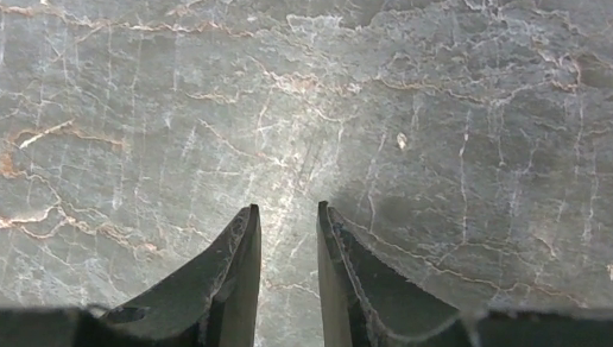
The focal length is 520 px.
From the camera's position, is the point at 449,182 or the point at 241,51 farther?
the point at 241,51

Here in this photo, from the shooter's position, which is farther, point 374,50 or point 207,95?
point 207,95

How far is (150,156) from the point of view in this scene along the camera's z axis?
8.10 inches

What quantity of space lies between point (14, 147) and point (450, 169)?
191 millimetres

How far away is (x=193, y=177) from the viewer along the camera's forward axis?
7.86 inches

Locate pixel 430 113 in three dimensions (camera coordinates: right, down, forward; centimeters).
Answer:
(4.1, -2.0, 16.9)

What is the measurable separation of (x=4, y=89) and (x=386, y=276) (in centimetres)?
21.4

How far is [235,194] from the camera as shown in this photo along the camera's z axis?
19.3 cm

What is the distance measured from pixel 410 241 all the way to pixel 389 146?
3.2cm

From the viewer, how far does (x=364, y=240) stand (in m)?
0.178

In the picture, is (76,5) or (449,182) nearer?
(449,182)

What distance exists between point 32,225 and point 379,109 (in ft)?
0.539

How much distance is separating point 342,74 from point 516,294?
91 millimetres

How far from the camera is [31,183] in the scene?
0.228 meters

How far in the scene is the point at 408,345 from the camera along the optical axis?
0.142 feet

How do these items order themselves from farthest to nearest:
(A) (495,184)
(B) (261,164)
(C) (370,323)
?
(B) (261,164) > (A) (495,184) > (C) (370,323)

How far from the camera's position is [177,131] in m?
0.201

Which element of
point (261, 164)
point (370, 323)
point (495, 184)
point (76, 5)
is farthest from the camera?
point (76, 5)

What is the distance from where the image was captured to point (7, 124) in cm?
23.1

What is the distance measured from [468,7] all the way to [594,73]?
4.2cm

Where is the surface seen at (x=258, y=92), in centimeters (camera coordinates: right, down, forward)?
(-1.8, -3.0, 18.9)

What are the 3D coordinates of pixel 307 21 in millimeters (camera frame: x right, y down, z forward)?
(0, -54, 181)

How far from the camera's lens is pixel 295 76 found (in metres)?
0.183
